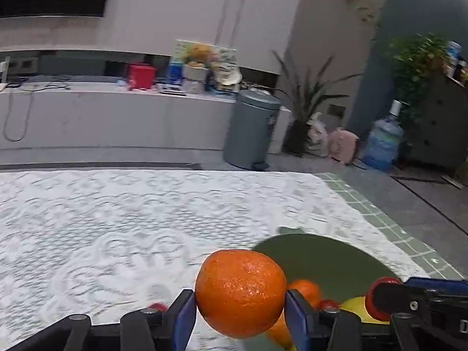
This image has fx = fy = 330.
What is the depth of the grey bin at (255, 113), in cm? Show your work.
Actual span ≈ 23.3 cm
Opposite edges: (229, 125), (271, 135)
Span in pixels = √((271 - 229)² + (135 - 125)²) = 43 px
Depth = focal length · actual span / span in pixels = 330 · 23.3 / 43 = 178.8 cm
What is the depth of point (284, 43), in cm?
196.2
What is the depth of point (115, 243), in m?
0.402
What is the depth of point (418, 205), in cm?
205.3
